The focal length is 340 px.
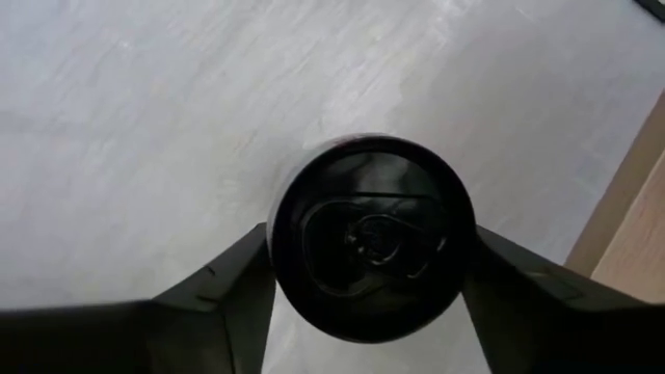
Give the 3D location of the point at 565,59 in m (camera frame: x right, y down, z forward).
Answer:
(0.185, -0.100, 0.263)

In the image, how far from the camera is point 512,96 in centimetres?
25.8

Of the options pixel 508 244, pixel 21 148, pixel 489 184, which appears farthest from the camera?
pixel 489 184

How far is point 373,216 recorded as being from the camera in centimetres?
9.4

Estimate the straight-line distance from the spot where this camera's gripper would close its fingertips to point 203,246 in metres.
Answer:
0.158

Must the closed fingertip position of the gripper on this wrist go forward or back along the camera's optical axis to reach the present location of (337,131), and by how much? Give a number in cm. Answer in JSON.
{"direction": "forward", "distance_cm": 12.9}

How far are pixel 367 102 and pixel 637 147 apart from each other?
23.7cm

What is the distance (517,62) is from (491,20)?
38 millimetres

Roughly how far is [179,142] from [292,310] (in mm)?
142

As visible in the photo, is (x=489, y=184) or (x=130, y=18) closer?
(x=130, y=18)

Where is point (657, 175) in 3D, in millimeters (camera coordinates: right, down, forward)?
(278, -9, 283)

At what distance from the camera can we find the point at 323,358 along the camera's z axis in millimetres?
252

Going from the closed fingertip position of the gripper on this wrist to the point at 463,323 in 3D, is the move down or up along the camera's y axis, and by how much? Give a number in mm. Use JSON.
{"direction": "down", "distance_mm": 92}

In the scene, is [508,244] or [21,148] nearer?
[508,244]

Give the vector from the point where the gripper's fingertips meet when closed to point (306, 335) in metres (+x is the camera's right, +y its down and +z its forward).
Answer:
(-0.030, 0.092, 0.139)

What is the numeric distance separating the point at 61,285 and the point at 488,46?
0.343 m

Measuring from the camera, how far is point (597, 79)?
0.881ft

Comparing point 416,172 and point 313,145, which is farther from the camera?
point 313,145

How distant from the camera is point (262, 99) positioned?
22.8 centimetres

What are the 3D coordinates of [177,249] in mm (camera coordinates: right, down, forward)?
(-106, 44, 228)

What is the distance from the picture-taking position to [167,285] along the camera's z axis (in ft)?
0.749

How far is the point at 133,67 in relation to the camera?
214 millimetres

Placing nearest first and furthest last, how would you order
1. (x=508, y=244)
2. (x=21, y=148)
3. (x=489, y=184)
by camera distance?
(x=508, y=244)
(x=21, y=148)
(x=489, y=184)

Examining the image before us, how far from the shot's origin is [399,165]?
9.4 cm

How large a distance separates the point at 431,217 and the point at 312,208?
0.110ft

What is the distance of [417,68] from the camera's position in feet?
0.800

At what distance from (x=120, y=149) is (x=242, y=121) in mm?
81
